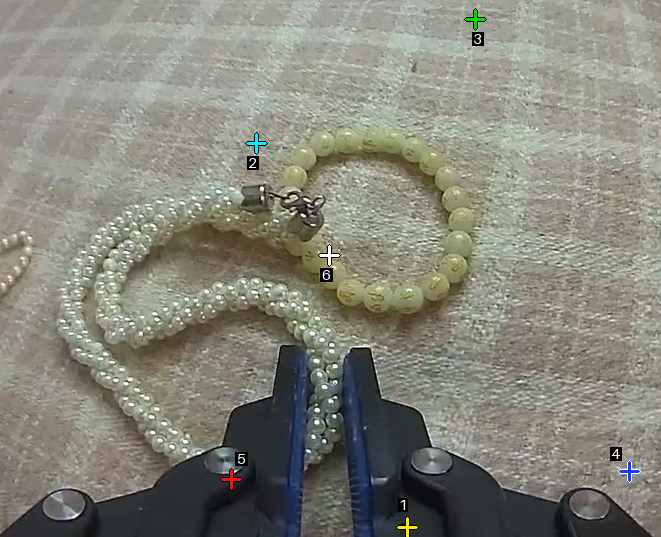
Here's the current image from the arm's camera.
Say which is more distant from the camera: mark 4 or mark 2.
mark 2
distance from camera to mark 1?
0.071 m
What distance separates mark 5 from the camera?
0.075 m
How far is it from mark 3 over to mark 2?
0.100 m
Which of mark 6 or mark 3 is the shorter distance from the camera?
mark 6
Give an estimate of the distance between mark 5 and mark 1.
0.028 m
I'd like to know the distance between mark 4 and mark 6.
0.099 m
